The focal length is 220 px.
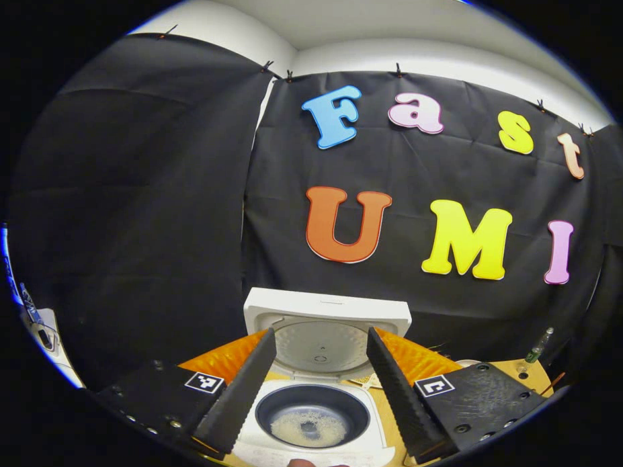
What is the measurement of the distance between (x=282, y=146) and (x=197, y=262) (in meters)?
0.612

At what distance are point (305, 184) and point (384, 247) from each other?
0.393 metres

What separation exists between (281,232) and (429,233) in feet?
1.754

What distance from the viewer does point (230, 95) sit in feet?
2.169

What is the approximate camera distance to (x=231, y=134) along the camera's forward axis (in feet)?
2.378

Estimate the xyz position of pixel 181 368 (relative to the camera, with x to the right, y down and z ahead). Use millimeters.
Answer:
(-72, 80, 75)

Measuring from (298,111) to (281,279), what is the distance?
2.632ft

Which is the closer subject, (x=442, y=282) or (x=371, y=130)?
(x=442, y=282)

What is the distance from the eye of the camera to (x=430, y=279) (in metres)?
0.627

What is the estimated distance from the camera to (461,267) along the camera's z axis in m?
0.585

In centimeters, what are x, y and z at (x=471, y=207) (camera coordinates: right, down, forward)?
(53.7, -10.6, 57.4)

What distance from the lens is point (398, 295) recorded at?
0.667 meters

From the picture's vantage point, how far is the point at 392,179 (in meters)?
0.688

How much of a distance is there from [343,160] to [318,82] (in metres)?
0.496

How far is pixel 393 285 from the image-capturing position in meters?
0.676

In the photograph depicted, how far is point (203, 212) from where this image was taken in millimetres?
700

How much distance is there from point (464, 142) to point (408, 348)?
81.4cm

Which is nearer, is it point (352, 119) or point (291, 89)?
point (352, 119)

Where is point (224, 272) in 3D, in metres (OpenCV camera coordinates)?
(-0.347, 0.172, 0.791)

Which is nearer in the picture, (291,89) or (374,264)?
(374,264)

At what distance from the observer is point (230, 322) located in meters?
0.809
